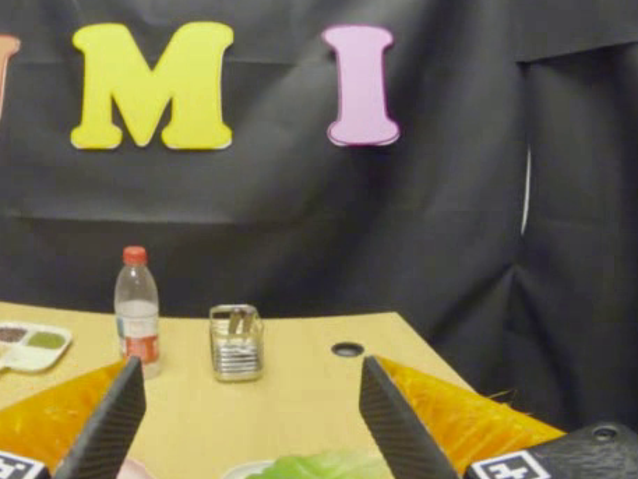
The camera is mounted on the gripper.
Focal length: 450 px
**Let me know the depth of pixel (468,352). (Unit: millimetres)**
1122mm

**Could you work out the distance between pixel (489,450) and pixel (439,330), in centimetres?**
107.7cm

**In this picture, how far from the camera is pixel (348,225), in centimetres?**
103.2cm

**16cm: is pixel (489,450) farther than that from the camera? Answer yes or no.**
no

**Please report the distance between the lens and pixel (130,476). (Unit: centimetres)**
36.6cm

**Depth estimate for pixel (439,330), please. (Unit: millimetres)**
1114mm

